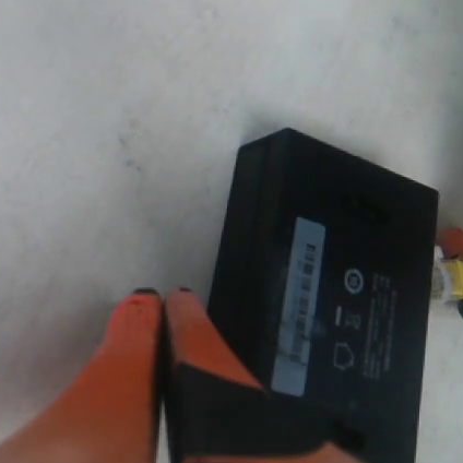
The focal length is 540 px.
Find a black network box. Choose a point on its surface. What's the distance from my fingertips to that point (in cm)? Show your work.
Where the fingertips would meet: pixel (165, 327), depth ≈ 12.0 cm
Black network box: pixel (318, 304), depth ≈ 12.6 cm
Forward = object depth - fingertip depth = 12.6 - 12.0 = 0.6 cm
Right of the fingertips ≈ 3.6 cm
Down from the fingertips ≈ -0.4 cm
Straight-line distance = √(forward² + right² + down²) = √(0.6² + 3.6² + (-0.4)²) = 3.7 cm
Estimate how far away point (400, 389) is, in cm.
13.3
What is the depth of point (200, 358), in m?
0.086
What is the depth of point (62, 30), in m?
0.135
